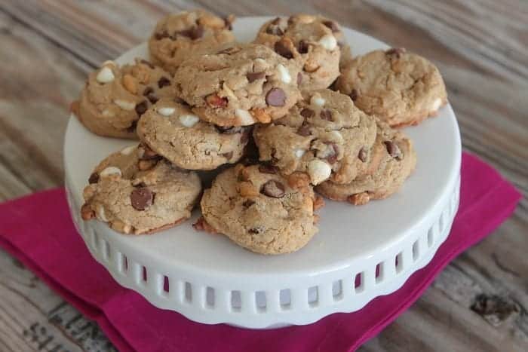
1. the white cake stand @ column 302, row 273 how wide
Somewhere near 9.0 inches.
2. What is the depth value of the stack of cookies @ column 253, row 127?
About 27.7 inches.
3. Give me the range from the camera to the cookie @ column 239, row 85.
Roughly 26.4 inches.
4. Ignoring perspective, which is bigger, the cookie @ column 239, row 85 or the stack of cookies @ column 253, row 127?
I'd go with the stack of cookies.
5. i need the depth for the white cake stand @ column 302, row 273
Roughly 26.6 inches.
